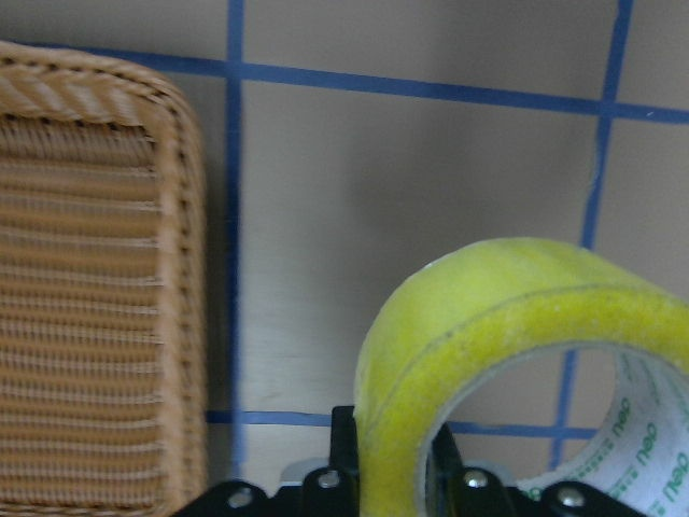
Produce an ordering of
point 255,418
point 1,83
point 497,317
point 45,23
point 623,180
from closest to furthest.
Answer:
point 497,317 < point 1,83 < point 45,23 < point 623,180 < point 255,418

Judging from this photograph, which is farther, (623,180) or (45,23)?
(623,180)

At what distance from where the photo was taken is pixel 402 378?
12.9 centimetres

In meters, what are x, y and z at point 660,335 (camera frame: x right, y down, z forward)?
(0.077, 0.018, 0.122)

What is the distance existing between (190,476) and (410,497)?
243 millimetres

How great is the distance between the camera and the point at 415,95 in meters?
0.318

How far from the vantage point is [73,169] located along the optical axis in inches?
12.19

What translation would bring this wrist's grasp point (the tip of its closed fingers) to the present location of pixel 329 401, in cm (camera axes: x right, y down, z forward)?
(-2.5, 4.5, 20.4)

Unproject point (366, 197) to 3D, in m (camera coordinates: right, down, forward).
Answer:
(0.013, -0.042, 0.331)

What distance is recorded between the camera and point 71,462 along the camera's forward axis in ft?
1.163

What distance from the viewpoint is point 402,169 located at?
12.92 inches

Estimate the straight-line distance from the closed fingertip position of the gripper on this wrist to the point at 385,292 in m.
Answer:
0.191

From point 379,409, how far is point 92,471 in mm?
314

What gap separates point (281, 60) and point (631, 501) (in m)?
0.284

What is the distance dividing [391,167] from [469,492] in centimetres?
24.6

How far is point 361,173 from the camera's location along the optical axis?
32.8 centimetres

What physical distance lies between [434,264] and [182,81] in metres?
0.222

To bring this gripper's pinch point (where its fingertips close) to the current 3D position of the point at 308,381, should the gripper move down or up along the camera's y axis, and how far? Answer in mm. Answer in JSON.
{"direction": "down", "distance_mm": 30}

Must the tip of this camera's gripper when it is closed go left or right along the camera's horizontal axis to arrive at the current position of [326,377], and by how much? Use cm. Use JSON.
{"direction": "left", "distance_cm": 2.7}

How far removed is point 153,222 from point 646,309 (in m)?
0.279

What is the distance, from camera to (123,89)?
0.838 ft

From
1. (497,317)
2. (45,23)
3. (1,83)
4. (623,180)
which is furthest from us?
(623,180)

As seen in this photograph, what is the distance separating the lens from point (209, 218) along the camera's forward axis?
32.8 centimetres

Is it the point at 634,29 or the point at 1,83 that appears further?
the point at 634,29

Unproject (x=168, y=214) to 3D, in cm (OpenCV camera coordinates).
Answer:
(-10.4, -2.7, 29.2)

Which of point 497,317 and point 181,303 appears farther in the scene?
point 181,303

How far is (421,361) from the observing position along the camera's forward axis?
0.418 feet
